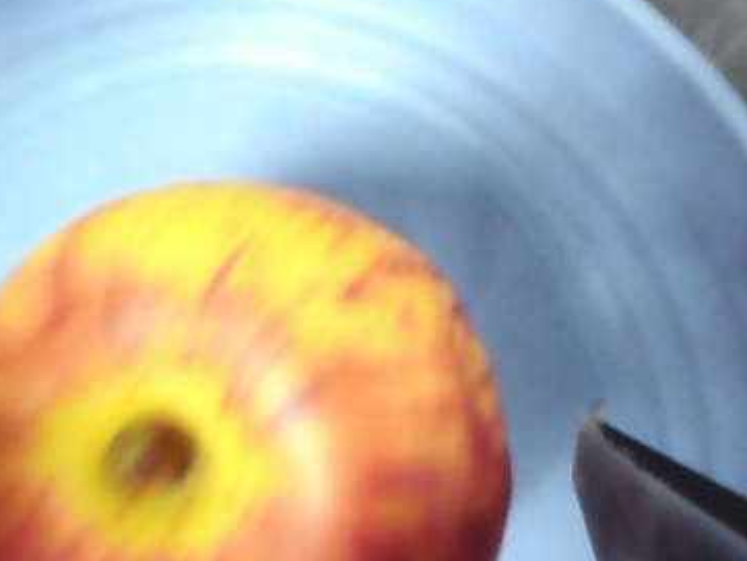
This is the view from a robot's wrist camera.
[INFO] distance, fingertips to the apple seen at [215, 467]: 4 cm.
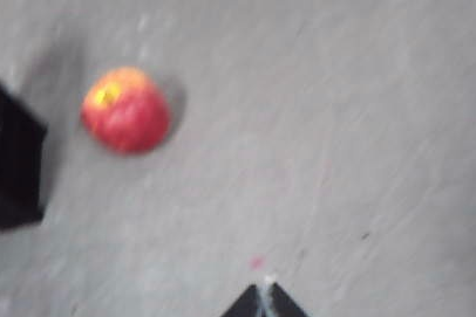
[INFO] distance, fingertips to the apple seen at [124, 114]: 36 cm.
